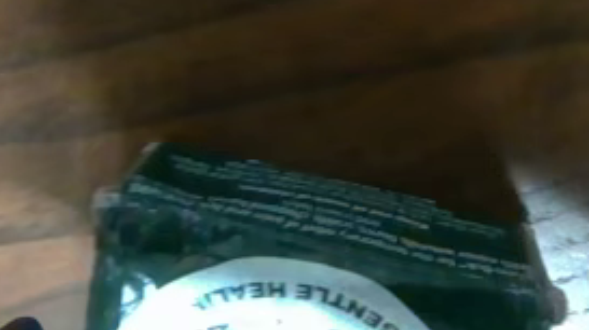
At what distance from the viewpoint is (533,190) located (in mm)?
112

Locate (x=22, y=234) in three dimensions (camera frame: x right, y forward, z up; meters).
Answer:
(-0.048, 0.128, -0.012)

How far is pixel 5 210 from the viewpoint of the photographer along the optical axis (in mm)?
127

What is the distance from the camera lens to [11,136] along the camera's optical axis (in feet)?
0.40

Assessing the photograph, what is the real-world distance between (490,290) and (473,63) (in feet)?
0.12

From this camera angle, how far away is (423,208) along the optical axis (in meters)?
0.11

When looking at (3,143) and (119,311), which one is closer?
(119,311)

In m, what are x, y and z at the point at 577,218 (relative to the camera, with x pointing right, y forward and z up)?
(0.046, 0.113, -0.009)

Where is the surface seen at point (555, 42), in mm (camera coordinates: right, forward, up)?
(40, 105, 19)

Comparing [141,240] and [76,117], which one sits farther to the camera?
[76,117]

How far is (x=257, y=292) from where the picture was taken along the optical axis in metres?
0.09

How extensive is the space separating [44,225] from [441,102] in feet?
0.24

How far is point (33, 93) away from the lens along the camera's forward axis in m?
0.12

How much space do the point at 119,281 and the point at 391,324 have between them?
36 mm

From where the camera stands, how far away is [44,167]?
0.12 m

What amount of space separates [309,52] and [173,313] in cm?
4.5

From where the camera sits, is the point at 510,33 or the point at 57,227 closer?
the point at 510,33

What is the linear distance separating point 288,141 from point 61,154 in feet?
0.13

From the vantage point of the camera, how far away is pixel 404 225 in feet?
0.34

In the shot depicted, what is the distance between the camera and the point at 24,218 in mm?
127
